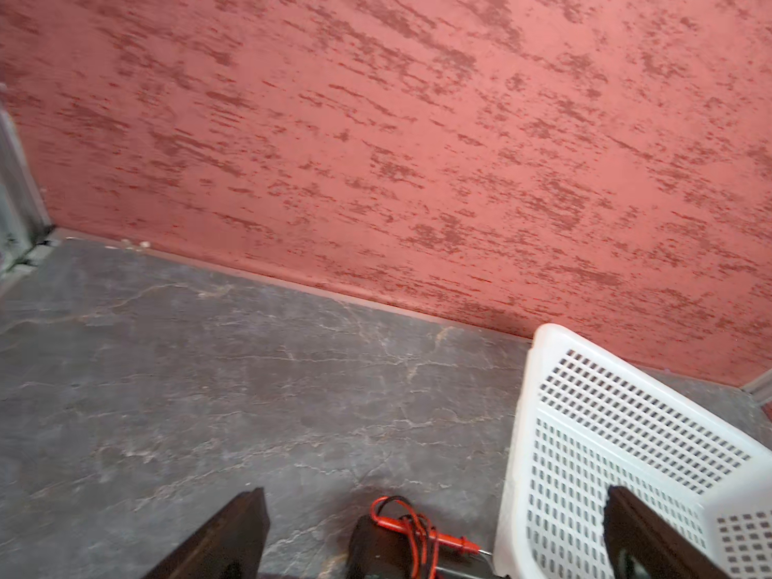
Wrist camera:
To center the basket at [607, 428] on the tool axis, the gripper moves 220 millimetres right and 237 millimetres down.
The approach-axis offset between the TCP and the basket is 265 millimetres.
